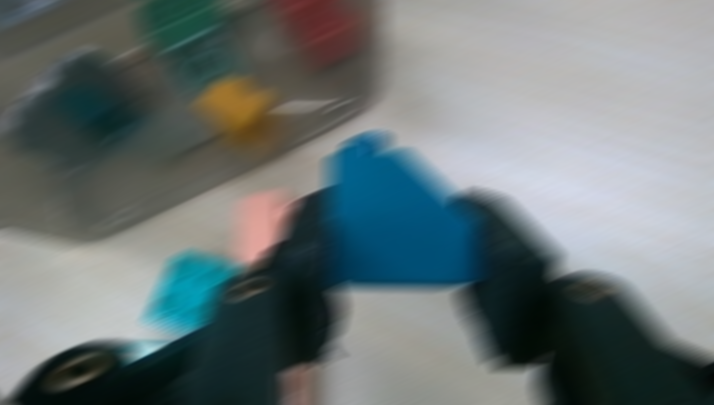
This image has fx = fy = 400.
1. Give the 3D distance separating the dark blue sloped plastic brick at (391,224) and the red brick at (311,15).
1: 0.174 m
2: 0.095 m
2: 0.095 m
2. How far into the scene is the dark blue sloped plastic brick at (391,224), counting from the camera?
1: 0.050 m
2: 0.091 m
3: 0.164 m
2: 0.091 m
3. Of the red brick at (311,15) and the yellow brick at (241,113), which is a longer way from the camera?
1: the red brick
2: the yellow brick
2: the yellow brick
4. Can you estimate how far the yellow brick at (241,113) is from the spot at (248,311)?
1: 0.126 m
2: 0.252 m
1: 0.126 m
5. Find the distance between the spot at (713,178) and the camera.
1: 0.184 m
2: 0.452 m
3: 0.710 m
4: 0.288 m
1: 0.184 m
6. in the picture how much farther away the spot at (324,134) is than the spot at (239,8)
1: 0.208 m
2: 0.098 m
2: 0.098 m
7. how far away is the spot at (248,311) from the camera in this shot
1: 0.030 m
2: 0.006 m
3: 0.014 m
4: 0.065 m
4: 0.065 m
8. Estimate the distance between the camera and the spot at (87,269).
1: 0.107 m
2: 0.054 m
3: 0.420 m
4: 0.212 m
4: 0.212 m
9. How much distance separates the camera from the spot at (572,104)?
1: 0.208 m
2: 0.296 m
1: 0.208 m
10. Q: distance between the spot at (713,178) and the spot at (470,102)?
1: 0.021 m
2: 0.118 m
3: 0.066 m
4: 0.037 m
2: 0.118 m
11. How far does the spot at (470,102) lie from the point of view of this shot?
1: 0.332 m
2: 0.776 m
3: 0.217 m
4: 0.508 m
3: 0.217 m
